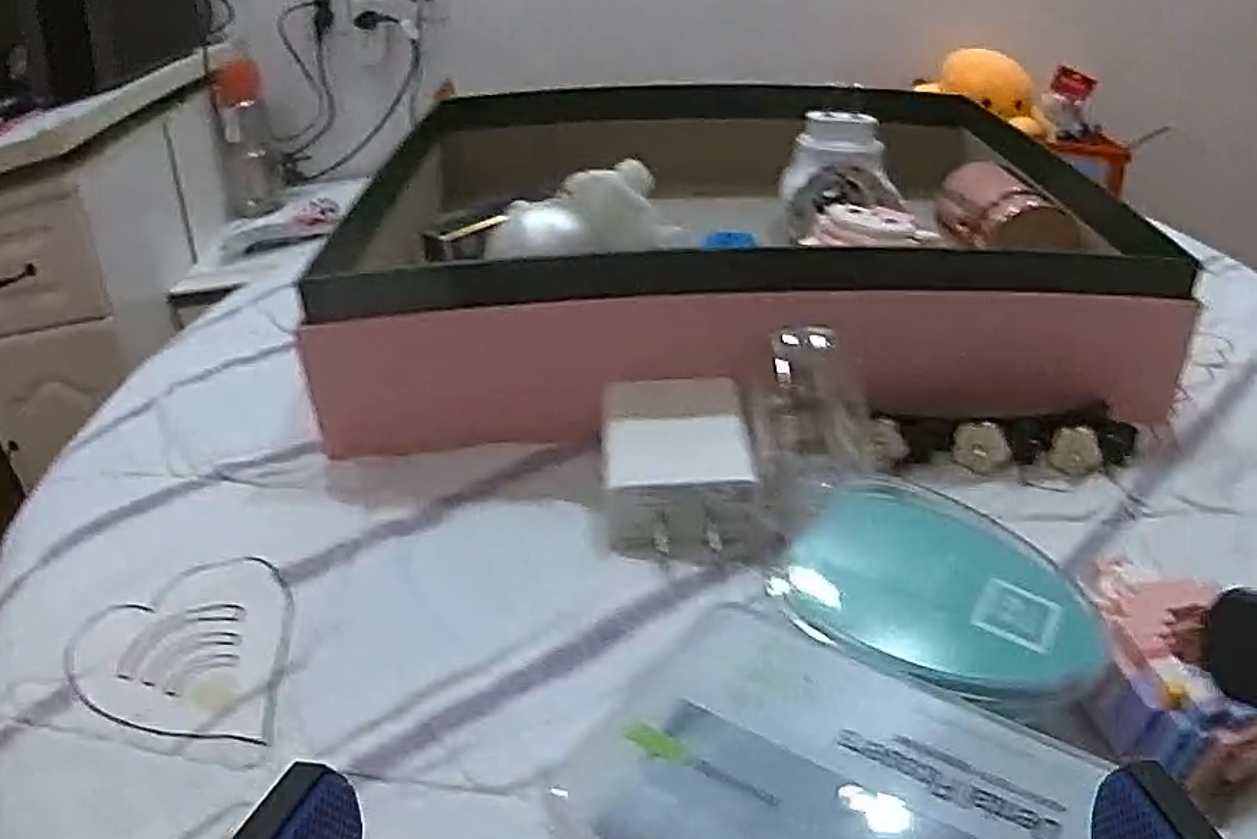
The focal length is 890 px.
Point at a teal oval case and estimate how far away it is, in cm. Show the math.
Location: (902, 574)
Edge pixels: (807, 527), (1102, 677)
Span in pixels = √((1102 - 807)² + (677 - 527)²) = 331 px
Actual span ≈ 6.8 cm
Depth = focal length × actual span / span in pixels = 890 × 6.8 / 331 = 18.3 cm
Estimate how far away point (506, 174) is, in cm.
42.5
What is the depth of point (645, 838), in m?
0.130
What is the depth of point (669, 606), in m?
0.208
